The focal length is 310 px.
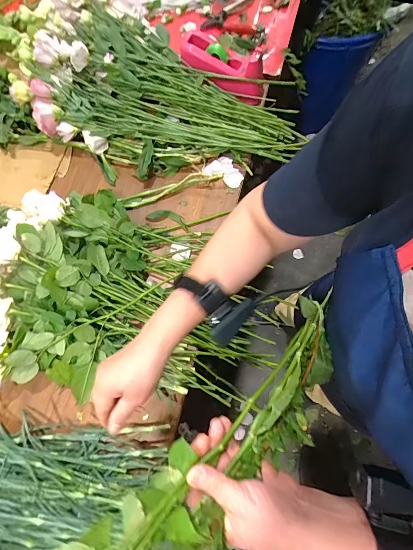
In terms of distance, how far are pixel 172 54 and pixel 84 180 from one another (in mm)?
361

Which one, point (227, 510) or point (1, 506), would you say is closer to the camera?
point (227, 510)

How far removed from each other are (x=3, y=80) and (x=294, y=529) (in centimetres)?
104.1

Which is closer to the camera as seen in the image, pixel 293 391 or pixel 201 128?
pixel 293 391

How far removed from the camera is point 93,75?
28.67 inches

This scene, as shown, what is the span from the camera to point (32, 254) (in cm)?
58.4

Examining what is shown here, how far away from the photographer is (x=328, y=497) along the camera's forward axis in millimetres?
314

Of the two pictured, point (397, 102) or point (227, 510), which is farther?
point (227, 510)

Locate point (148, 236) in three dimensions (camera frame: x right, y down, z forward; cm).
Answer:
(-12.2, -8.2, 66.3)

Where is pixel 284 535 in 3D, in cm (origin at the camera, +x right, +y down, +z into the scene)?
(6.9, 23.0, 27.6)

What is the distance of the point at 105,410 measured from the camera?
1.248 feet

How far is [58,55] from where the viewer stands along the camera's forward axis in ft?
2.31

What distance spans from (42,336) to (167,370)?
0.23 metres

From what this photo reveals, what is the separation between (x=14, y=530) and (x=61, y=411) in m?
0.17

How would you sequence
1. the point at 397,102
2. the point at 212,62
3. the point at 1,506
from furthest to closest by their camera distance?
the point at 212,62, the point at 1,506, the point at 397,102

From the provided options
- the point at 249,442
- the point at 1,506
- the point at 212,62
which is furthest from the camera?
the point at 212,62

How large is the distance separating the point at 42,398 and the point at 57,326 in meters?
0.15

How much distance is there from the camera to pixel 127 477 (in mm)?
519

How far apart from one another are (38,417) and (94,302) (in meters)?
0.24

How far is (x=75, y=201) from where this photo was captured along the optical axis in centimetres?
68.2

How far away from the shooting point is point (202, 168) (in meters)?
0.74

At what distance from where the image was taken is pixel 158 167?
716mm

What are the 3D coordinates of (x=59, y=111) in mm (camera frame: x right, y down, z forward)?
(-331, -368, 704)
